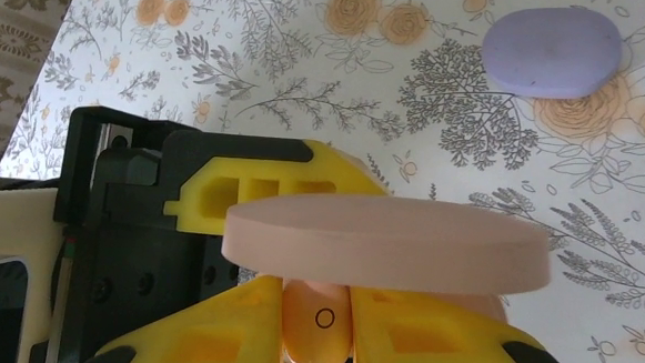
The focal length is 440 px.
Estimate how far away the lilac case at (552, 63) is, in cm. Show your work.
Physical span ≈ 4.2 cm
Edges: (552, 8), (552, 98)
Span in the image = 98 - 8 = 90 px
Distance = focal length · physical span / span in the image = 440 · 4.2 / 90 = 20.5 cm
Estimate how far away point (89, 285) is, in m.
0.112
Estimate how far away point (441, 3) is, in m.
0.260
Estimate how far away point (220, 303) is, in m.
0.077
